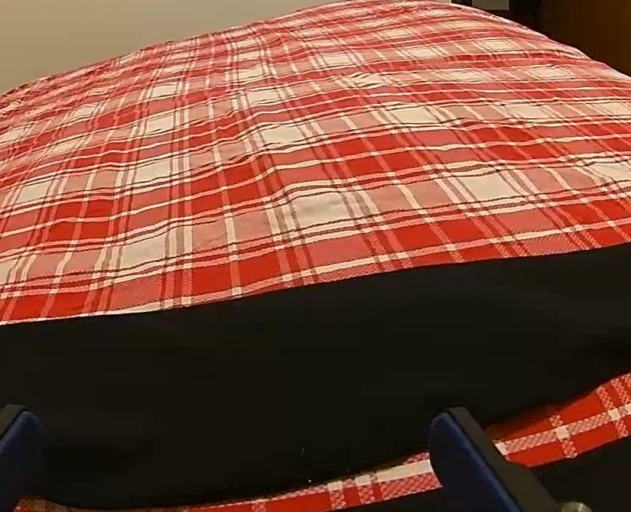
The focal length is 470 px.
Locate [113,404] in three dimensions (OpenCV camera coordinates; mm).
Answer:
(-127, 96, 271)

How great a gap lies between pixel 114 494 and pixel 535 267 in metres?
0.317

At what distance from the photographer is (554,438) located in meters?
0.223

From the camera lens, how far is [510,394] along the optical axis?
24.1 centimetres

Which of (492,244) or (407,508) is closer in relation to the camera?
(407,508)

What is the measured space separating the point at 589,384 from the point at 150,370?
284mm

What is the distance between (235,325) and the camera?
0.318 meters

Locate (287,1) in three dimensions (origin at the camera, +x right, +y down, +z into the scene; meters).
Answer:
(-0.086, -1.201, 1.989)

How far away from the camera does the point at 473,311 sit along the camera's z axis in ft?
0.940

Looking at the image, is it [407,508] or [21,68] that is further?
[21,68]

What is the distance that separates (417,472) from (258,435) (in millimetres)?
90

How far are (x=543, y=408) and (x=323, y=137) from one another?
0.391 m

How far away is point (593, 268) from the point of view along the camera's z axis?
31.5 centimetres

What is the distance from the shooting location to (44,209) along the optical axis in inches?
19.60

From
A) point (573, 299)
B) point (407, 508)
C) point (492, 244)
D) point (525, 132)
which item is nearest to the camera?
point (407, 508)

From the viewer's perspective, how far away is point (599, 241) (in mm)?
350

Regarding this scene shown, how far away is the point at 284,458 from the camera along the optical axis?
0.233 metres

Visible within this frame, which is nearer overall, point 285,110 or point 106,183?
point 106,183

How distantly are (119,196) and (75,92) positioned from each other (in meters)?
0.668

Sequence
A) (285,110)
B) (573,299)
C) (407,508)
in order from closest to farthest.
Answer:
1. (407,508)
2. (573,299)
3. (285,110)

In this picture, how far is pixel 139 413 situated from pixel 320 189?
0.270 metres

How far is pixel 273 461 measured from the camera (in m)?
0.232

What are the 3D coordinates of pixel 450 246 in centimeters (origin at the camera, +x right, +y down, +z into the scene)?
(10.8, -0.8, 36.3)
